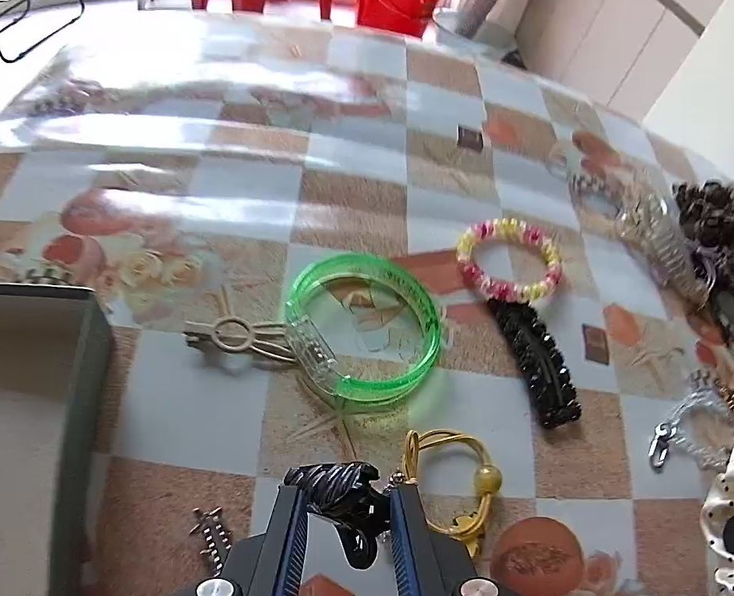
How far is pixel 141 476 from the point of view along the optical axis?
17.6 cm

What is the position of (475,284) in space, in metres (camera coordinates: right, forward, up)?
(0.061, 0.267, 0.008)

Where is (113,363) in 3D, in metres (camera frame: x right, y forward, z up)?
(-0.119, 0.201, -0.027)

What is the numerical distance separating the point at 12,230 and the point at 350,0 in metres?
1.90

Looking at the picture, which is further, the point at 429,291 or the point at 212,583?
the point at 429,291

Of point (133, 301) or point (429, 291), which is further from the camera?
point (429, 291)

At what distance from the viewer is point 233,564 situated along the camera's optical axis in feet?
0.26

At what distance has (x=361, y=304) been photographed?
0.809 ft

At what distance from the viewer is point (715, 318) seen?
0.32 meters

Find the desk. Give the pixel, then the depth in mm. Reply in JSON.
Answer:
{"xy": [220, 172], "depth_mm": 280}

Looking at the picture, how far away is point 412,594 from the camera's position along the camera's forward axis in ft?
0.24

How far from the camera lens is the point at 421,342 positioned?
0.24m

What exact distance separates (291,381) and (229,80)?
0.25 metres

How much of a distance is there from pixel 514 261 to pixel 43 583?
0.30 m

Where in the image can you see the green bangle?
(364, 332)

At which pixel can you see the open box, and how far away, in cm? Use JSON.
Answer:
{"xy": [88, 343], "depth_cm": 17.3}

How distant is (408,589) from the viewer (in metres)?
0.08

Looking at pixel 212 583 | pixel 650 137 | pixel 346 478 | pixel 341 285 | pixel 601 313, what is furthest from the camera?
pixel 650 137

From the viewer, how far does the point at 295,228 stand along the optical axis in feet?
0.87

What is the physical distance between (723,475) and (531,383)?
0.11 meters
